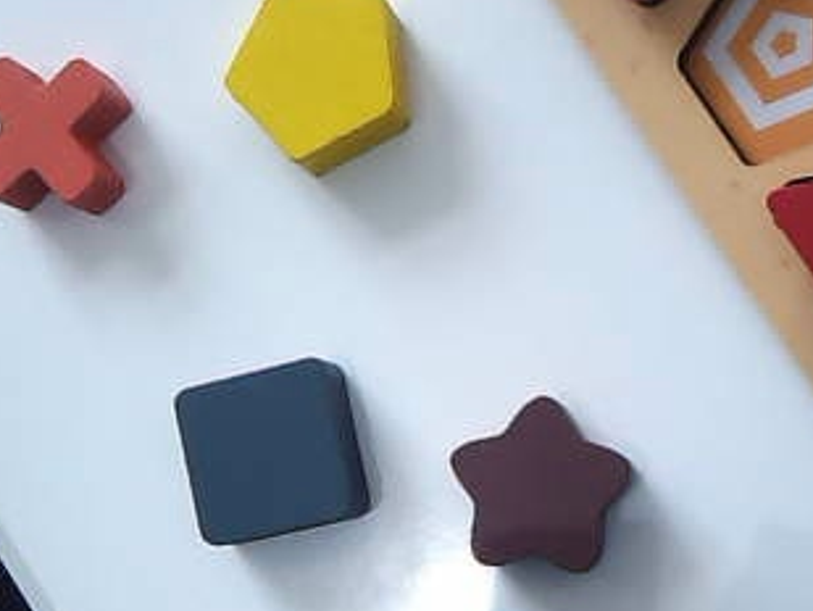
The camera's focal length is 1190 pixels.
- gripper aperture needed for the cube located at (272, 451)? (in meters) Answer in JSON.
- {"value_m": 0.036}
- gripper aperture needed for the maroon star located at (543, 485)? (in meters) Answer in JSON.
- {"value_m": 0.033}
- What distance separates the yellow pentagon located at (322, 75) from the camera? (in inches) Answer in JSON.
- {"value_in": 9.5}
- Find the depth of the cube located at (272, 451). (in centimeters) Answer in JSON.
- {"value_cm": 24.2}
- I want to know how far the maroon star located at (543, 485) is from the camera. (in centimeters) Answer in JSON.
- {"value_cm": 23.0}
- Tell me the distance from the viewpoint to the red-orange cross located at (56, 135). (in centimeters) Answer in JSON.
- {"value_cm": 25.3}
